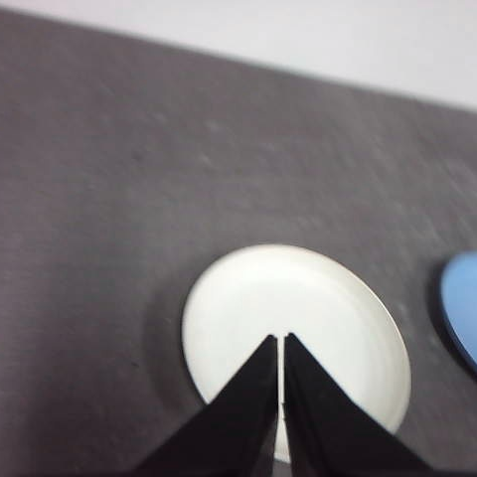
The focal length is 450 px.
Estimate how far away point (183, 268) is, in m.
0.421
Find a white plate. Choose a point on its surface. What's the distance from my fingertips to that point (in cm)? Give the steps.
Where the fingertips would meet: pixel (285, 347), depth: about 12.3 cm
White plate: pixel (261, 290), depth: about 42.9 cm
Forward = object depth - fingertip depth = 42.9 - 12.3 = 30.6 cm
Right of the fingertips: about -2.0 cm
Down from the fingertips: about 2.0 cm
Distance = sqrt(forward^2 + right^2 + down^2) = sqrt(30.6^2 + (-2.0)^2 + 2.0^2) = 30.7 cm
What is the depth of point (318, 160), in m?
0.607
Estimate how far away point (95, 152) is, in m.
0.477
